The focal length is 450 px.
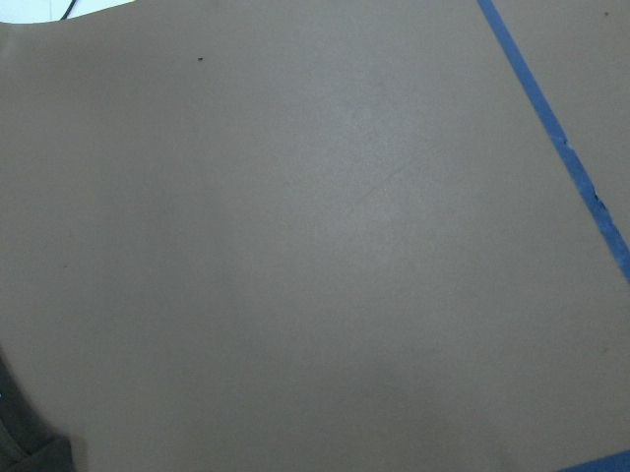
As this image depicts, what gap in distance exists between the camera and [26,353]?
0.273 metres

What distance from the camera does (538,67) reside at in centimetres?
31.4

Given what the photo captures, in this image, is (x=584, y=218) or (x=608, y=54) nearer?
(x=584, y=218)

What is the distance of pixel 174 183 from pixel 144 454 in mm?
165

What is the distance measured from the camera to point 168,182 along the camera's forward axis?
12.10 inches

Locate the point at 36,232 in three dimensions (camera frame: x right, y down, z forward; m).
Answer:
(-0.186, -0.001, 0.302)

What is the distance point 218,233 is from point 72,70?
0.188m

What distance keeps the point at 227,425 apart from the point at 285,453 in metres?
0.035

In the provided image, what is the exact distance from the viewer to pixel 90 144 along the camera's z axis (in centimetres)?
32.5

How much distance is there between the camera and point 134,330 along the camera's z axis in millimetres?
272

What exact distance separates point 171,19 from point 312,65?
0.410 ft

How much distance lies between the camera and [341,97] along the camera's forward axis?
320mm

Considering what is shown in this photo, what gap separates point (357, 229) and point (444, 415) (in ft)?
0.378

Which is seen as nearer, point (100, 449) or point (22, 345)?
point (100, 449)

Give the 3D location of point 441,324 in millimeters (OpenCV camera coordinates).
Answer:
(71, 51, 257)

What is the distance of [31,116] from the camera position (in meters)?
0.338

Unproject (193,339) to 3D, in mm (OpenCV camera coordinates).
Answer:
(-72, 62, 267)

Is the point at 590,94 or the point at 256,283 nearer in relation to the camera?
the point at 256,283

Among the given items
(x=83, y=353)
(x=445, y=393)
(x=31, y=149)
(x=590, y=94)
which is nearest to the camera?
(x=445, y=393)

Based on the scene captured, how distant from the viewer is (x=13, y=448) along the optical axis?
0.825ft

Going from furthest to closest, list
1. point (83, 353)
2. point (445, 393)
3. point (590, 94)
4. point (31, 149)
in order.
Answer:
point (31, 149) → point (590, 94) → point (83, 353) → point (445, 393)

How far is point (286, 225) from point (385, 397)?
0.117 meters

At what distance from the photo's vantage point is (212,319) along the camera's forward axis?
0.271 metres
